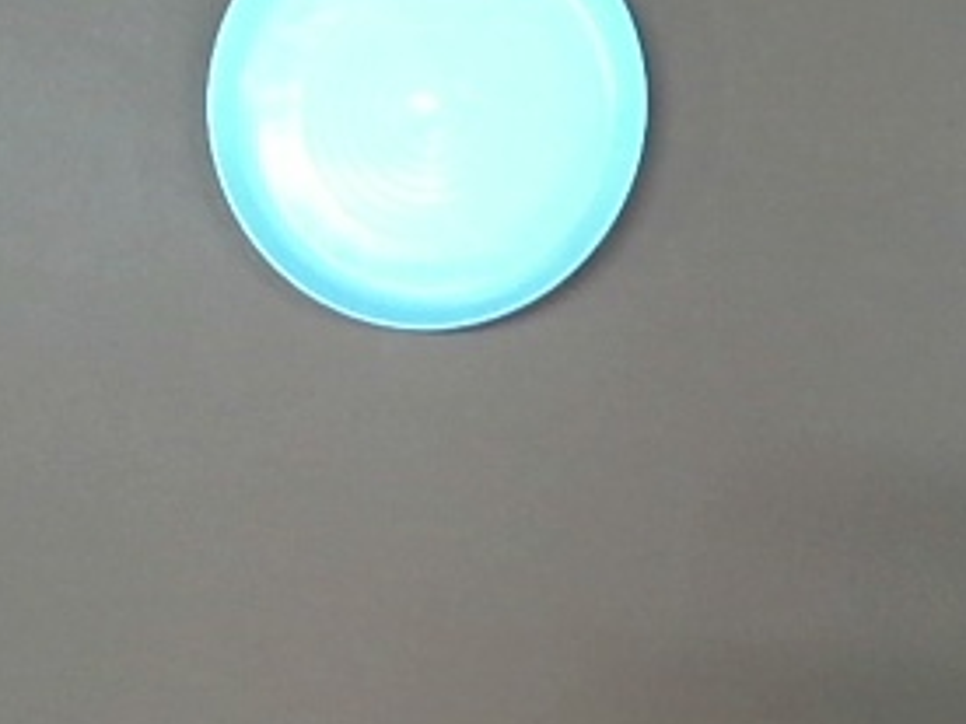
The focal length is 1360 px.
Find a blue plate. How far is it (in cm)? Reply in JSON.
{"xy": [425, 61], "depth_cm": 57.7}
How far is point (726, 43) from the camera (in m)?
0.573
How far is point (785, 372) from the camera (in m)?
0.590
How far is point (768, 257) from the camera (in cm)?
58.4
